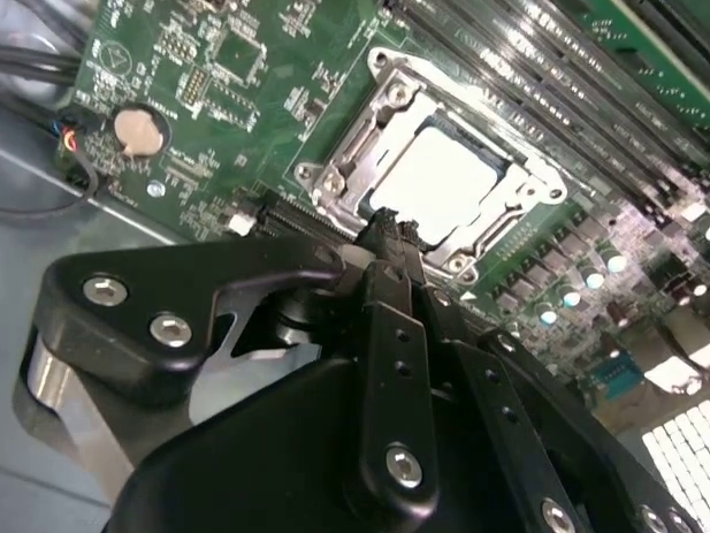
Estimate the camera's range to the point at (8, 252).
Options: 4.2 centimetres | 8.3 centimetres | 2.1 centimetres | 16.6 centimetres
16.6 centimetres
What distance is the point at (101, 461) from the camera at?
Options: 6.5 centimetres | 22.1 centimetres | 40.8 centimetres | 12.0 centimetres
6.5 centimetres
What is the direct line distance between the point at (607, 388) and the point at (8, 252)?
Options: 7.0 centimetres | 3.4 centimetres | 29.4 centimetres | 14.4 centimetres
29.4 centimetres
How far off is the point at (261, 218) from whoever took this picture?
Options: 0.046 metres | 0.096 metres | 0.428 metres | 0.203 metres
0.203 metres
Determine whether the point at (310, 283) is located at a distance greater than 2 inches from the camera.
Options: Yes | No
Yes
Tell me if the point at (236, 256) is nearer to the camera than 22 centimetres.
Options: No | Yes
Yes
